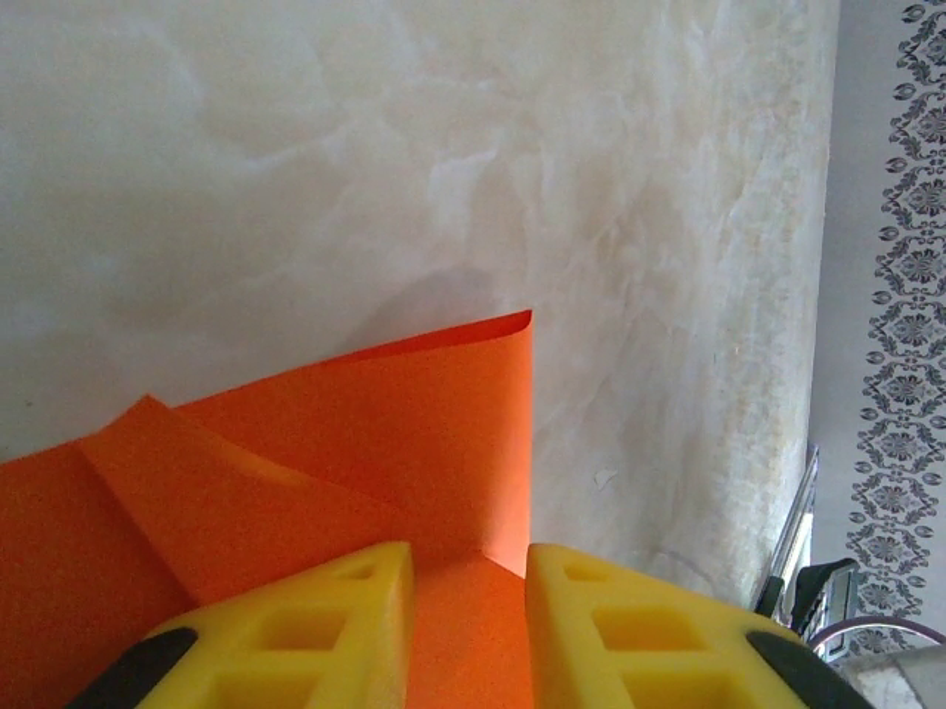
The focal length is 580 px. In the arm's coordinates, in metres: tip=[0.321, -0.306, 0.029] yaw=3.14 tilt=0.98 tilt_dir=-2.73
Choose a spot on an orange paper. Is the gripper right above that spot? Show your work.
Orange paper: at (145, 520)
Spot straight below the gripper: (432, 558)
Error right in the image ≈ -0.043 m
Error up in the image ≈ 0.019 m
Image right, in the arm's axes = (cos(yaw), sin(yaw)) = (cos(3.14), sin(3.14)) = (-1.000, 0.002)
Image up, in the arm's axes = (-sin(yaw), cos(yaw)) = (-0.002, -1.000)
Move = error right × image right + error up × image up = -0.043 × (-1.000, 0.002) + 0.019 × (-0.002, -1.000) = (0.043, -0.019) m
Target = tip + move = (0.321, -0.306) + (0.043, -0.019) = (0.364, -0.325) m
Length of the move = √(0.043² + (-0.019)²) = 0.047 m
Lined up (within 0.02 m)? 0.047 ≥ 0.02, so no
